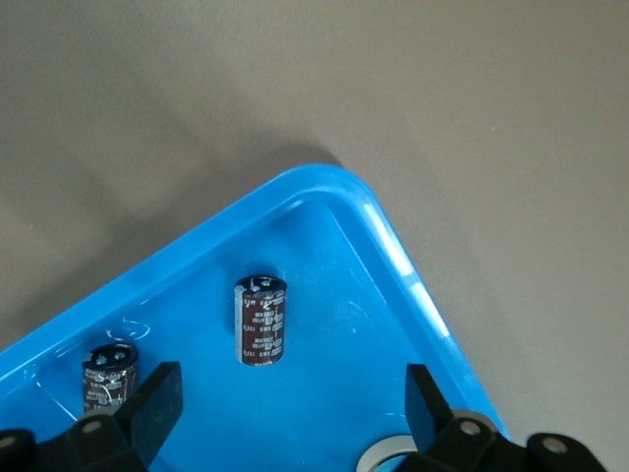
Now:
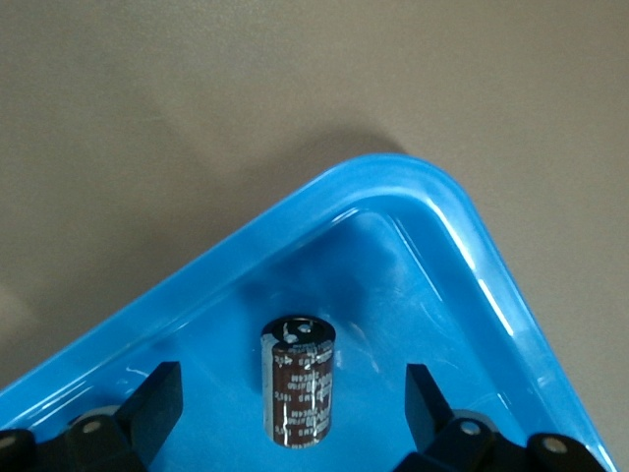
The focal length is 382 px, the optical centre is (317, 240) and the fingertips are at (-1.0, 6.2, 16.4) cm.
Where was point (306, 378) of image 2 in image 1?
[265, 314]
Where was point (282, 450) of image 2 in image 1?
[248, 368]
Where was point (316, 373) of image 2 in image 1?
[272, 311]
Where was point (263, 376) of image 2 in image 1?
[236, 314]
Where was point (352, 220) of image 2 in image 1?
[301, 208]
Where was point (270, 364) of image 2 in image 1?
[240, 305]
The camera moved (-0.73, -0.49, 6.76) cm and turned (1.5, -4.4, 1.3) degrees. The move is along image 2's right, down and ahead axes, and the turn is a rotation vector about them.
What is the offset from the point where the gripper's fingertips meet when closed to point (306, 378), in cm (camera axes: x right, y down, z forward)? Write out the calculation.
Same point in image 1: (265, 314)
Lens distortion: small
With the camera's turn undone = (265, 314) rotated by (-1.5, 4.4, -1.3) degrees = (296, 325)
Parallax in y = 325 − 378 = -53 px
Pixels from centre = 325 − 240 = 85 px
Depth = (focal length × move down − pixels from centre × move ahead) / parallax = (382 × (-0.49) − 85 × 6.76) / (-53) = (-187.18 − 574.6) / (-53) = -761.78 / (-53) = 14.4 cm
Right of the camera = (x − centre x) × depth / focal length = (306 − 317) × 14.4 / 382 = -0.4 cm
Down from the camera = (y − centre y) × depth / focal length = (378 − 240) × 14.4 / 382 = 5.2 cm
Offset = (right, down, depth) − fingertips = (-0.4, 5.2, 14.4) − (-1.0, 6.2, 16.4) = (0.6, -1.0, -2.0) cm
If I closed now, would that point be between the fingertips? maybe
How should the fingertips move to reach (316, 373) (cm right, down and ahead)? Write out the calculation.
Same point in image 1: (272, 311)
Lens distortion: small
With the camera's turn undone = (272, 311) rotated by (-1.5, 4.4, -1.3) degrees = (303, 322)
Parallax in y = 322 − 373 = -51 px
Pixels from centre = 322 − 240 = 82 px
Depth = (focal length × move down − pixels from centre × move ahead) / parallax = (382 × (-0.49) − 82 × 6.76) / (-51) = (-187.18 − 554.32) / (-51) = -741.5 / (-51) = 14.5 cm
Right of the camera = (x − centre x) × depth / focal length = (316 − 317) × 14.5 / 382 = 0.0 cm
Down from the camera = (y − centre y) × depth / focal length = (373 − 240) × 14.5 / 382 = 5.0 cm
Offset = (right, down, depth) − fingertips = (0.0, 5.0, 14.5) − (-1.0, 6.2, 16.4) = (1.0, -1.2, -1.9) cm
If I closed now, would that point be between the fingertips? maybe
